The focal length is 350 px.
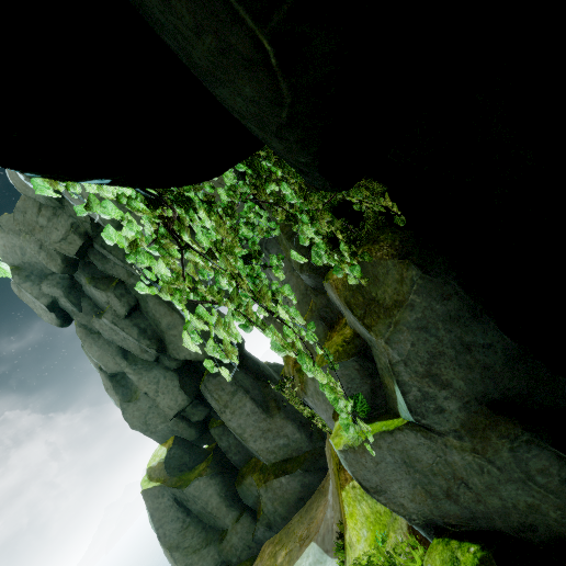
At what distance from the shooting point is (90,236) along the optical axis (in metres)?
14.2

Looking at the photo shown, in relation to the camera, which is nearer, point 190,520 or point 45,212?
point 45,212

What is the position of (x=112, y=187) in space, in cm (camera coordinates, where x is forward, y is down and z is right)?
(311, -79, -142)

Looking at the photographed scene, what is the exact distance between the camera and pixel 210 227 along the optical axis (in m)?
3.49

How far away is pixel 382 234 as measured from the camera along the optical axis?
15.9 ft

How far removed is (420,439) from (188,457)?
15751mm

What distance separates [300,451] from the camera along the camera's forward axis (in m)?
14.5

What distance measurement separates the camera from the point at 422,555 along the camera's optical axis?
5108mm

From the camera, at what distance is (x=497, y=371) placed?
4016 mm

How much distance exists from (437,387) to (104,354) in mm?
16749

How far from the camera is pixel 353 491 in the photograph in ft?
24.4

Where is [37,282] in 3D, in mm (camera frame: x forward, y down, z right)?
(17460, 50, -11626)

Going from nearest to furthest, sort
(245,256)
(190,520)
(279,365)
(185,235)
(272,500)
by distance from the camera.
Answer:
(185,235), (245,256), (272,500), (190,520), (279,365)

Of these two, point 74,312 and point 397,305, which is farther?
point 74,312

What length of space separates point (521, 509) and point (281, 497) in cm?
1202

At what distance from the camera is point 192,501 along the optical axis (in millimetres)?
15389

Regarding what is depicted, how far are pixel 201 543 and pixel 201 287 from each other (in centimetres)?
1672

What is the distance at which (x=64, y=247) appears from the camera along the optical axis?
566 inches

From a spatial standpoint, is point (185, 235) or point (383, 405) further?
point (383, 405)

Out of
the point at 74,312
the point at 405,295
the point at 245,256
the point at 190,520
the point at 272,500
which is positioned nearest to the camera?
the point at 245,256

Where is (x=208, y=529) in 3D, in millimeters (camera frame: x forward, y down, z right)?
(15240, 11161, -3328)

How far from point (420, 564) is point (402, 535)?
0.56 meters

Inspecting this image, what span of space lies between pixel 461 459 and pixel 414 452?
59 cm
